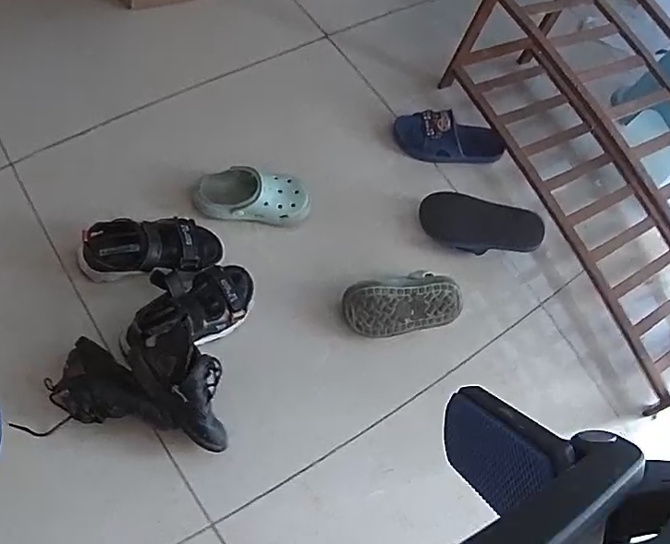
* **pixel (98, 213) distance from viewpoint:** 0.976 metres
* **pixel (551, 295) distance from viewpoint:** 1.114 metres
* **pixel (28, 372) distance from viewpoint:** 0.856 metres
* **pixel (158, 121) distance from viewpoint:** 1.065 metres
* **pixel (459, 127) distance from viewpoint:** 1.169 metres
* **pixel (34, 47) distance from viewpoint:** 1.069 metres
